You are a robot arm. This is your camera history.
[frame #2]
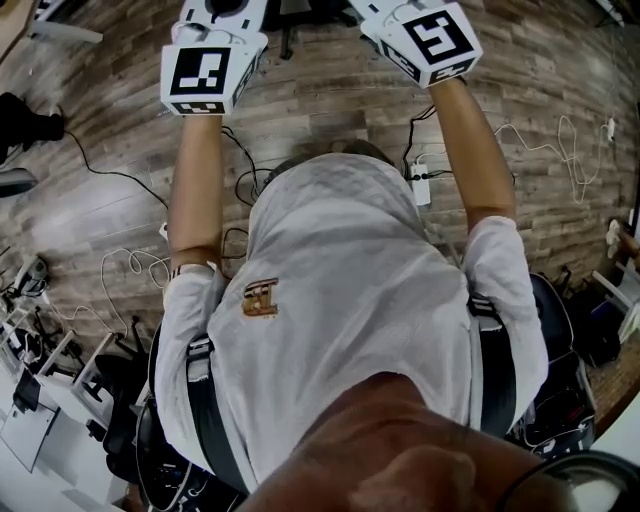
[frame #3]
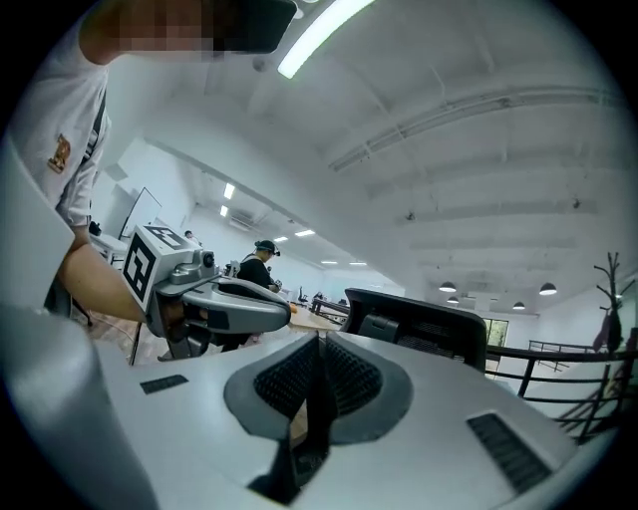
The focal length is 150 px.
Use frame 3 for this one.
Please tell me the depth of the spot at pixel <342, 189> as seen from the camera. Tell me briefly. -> Approximately 3.48m.
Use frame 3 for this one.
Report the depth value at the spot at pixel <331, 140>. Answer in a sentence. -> It's about 2.63m away.
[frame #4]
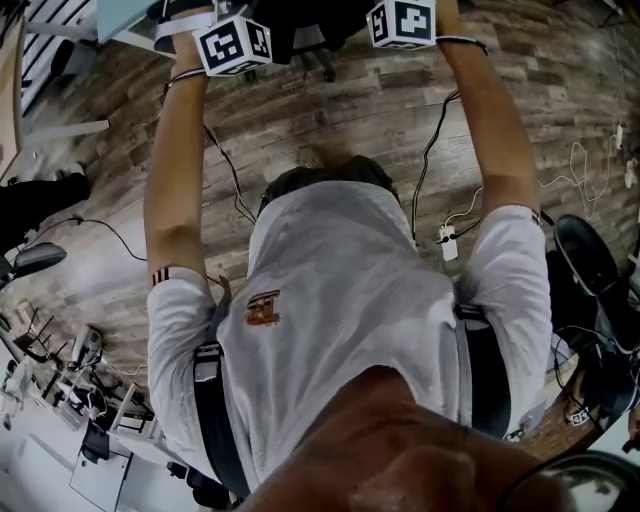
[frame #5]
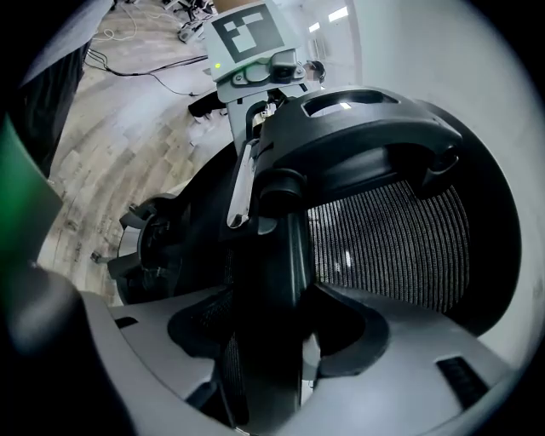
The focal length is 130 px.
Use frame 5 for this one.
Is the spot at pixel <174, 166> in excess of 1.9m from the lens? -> no
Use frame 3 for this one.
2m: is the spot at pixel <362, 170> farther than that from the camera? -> yes
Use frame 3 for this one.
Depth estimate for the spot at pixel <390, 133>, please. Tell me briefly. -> Roughly 2.07m.
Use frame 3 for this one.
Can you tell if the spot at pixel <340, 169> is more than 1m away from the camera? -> yes
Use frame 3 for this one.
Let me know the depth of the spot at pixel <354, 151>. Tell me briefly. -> About 2.67m from the camera.
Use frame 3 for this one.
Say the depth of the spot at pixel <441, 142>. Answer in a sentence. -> It's about 1.97m away.
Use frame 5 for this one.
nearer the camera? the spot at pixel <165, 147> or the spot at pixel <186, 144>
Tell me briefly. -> the spot at pixel <165, 147>
